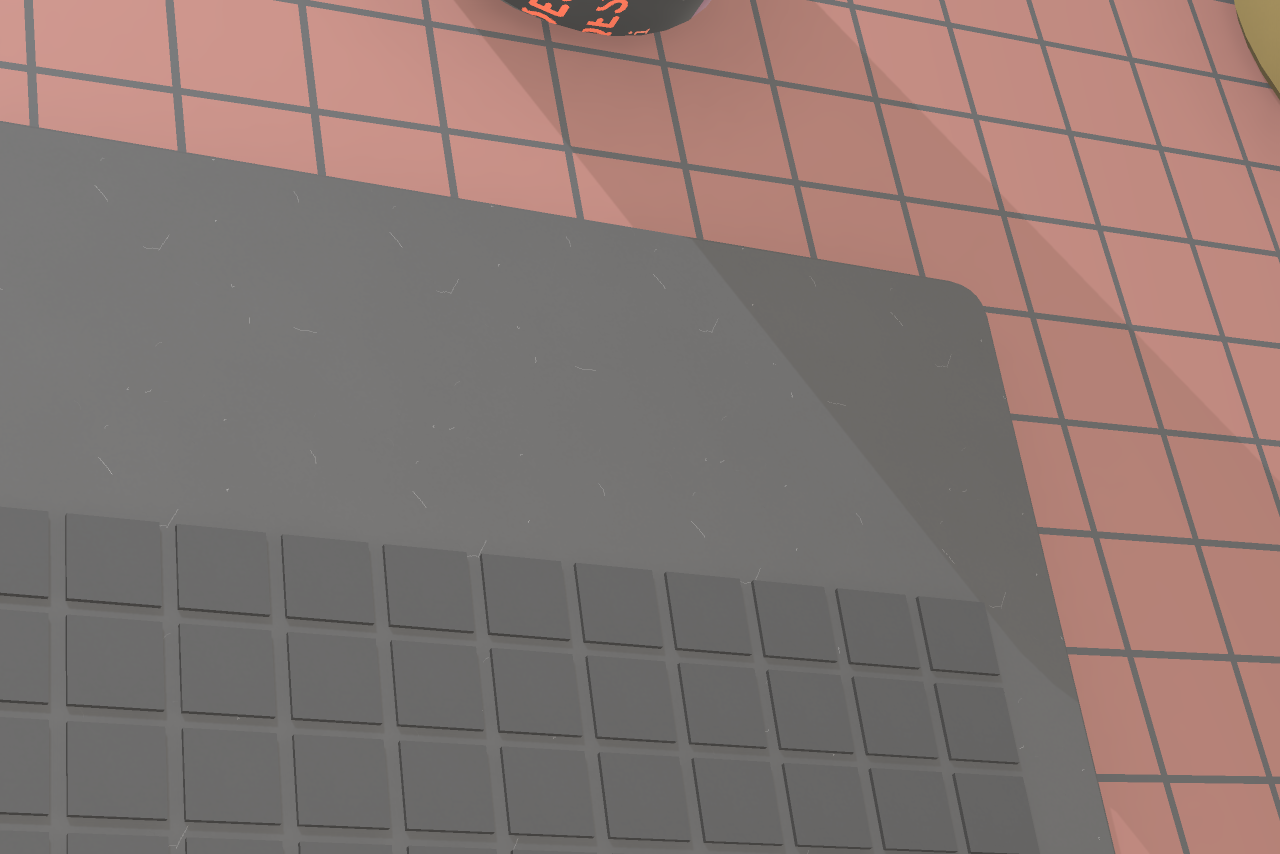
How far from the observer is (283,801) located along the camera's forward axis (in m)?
0.381

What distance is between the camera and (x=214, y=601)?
39.3 centimetres

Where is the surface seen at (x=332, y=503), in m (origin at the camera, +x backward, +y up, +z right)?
(-0.415, -0.014, -0.055)

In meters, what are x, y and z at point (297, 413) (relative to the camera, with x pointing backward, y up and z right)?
(-0.421, 0.002, -0.063)

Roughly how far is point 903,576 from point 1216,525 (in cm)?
10.4

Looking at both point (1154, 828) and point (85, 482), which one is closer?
point (85, 482)

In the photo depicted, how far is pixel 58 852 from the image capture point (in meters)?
0.360

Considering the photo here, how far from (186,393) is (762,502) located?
0.117 m

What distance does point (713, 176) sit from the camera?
51.7cm

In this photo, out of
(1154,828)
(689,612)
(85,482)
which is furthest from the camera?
(1154,828)

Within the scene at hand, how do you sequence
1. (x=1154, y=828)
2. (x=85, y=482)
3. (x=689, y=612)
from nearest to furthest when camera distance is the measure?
(x=85, y=482) < (x=689, y=612) < (x=1154, y=828)

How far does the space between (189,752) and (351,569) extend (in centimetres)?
4.8

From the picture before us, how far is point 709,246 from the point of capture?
488 mm

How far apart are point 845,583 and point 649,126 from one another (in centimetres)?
12.1

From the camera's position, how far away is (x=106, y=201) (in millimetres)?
426

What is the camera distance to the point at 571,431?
447 mm

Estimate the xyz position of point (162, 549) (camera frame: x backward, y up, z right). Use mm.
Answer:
(-395, -21, -82)

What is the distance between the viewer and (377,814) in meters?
0.386

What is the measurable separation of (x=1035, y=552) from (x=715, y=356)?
8.0 cm

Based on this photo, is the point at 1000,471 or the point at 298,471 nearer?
the point at 298,471

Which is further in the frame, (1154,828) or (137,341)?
(1154,828)

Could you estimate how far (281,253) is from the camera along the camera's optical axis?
438mm

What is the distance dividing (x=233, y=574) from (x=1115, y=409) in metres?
0.230
